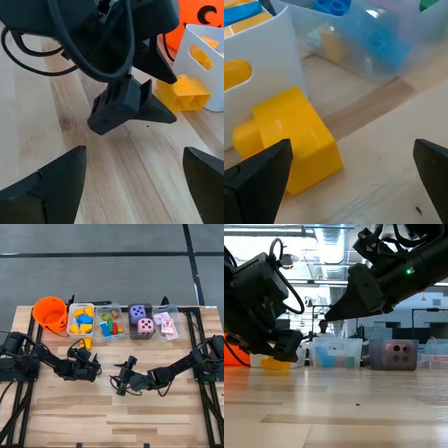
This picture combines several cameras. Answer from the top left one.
[INFO] the orange bucket near (x=213, y=16) ahead of fingertips along the tool axis: 33.8 cm
[INFO] L/R of the orange bucket near (x=213, y=16) w.r.t. gripper: right
